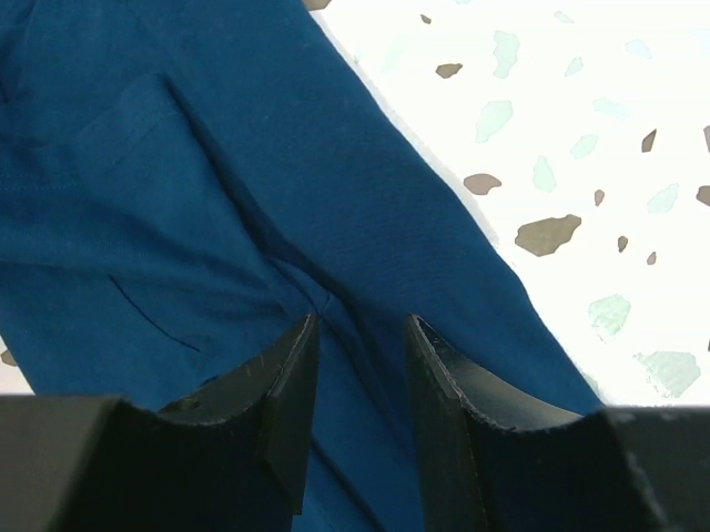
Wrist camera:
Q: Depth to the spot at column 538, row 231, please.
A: 0.170m
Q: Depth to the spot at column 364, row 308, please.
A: 0.169m
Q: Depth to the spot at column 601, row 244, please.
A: 0.166m
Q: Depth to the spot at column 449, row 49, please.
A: 0.175m
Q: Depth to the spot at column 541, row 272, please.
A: 0.170m
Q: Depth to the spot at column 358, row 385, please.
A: 0.176m
